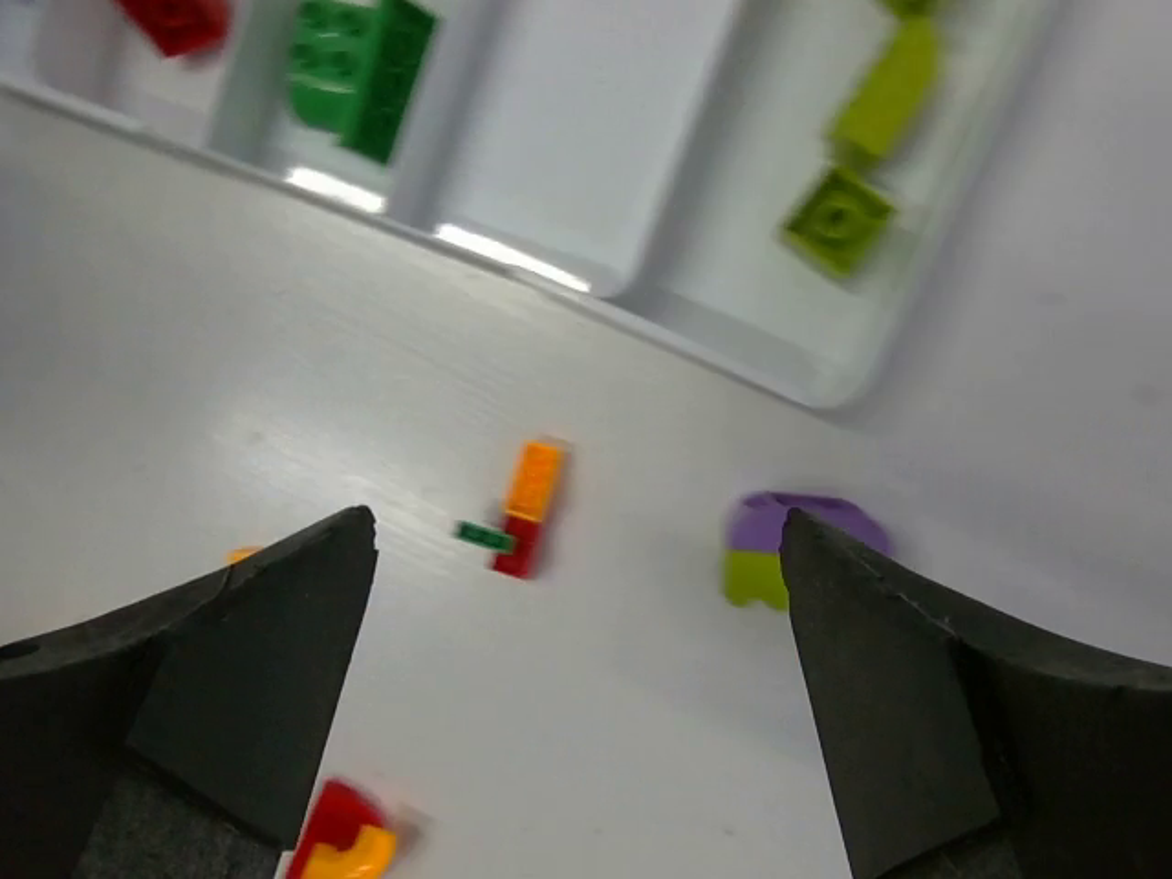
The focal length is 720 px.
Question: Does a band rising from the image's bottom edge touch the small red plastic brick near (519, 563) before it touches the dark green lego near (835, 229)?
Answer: Yes.

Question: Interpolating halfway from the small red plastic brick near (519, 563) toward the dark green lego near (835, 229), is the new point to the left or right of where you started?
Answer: Right.

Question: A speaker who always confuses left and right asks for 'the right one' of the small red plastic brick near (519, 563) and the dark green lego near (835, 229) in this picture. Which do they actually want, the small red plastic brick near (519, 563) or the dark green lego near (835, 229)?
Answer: The small red plastic brick.

